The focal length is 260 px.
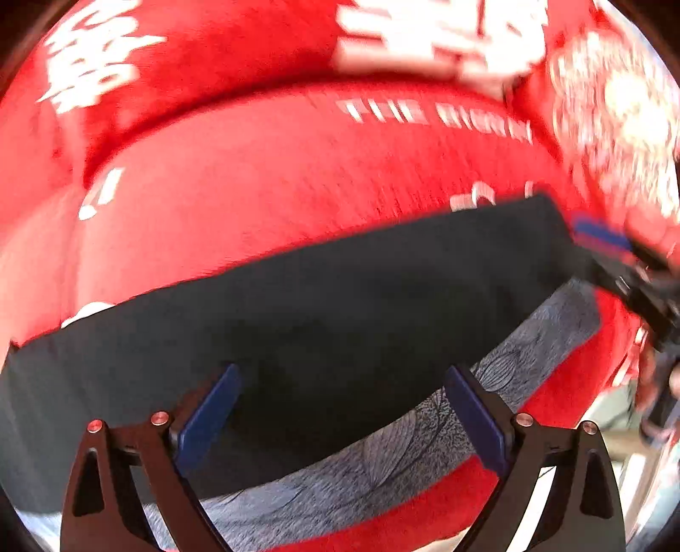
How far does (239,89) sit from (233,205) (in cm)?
13.5

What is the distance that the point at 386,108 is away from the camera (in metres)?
0.202

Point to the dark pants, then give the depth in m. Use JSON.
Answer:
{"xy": [340, 297], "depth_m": 0.139}

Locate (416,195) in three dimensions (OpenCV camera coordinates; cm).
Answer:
(5.4, -6.9, 17.5)

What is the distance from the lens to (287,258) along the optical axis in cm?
14.4

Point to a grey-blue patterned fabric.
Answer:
[425,446]

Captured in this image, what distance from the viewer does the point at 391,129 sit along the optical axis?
193mm

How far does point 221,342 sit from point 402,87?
29.7 cm

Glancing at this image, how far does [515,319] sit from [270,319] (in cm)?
15.0

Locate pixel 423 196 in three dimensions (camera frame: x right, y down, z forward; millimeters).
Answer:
(59, -68, 175)

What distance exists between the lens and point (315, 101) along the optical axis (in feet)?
0.635

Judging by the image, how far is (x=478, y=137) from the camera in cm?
21.1

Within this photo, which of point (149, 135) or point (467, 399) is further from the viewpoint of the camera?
point (149, 135)

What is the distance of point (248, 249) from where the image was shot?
0.151 m

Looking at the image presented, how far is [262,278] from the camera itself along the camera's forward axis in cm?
13.9

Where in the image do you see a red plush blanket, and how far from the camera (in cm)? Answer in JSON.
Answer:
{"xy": [276, 183], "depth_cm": 16.5}

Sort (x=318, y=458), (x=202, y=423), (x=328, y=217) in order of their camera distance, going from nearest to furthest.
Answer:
(x=202, y=423) < (x=318, y=458) < (x=328, y=217)

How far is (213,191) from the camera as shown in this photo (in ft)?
0.524

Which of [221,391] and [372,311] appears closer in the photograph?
[221,391]

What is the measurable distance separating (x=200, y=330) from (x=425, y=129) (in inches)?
9.53
